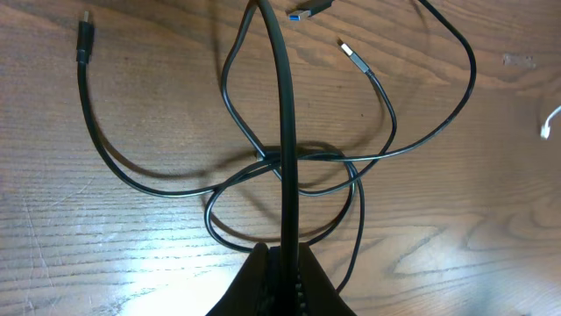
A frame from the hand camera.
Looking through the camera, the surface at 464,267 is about 40.7cm away.
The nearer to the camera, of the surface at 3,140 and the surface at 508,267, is the surface at 3,140.
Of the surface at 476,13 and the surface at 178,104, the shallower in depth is the surface at 178,104.
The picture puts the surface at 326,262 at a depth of 29.7cm.
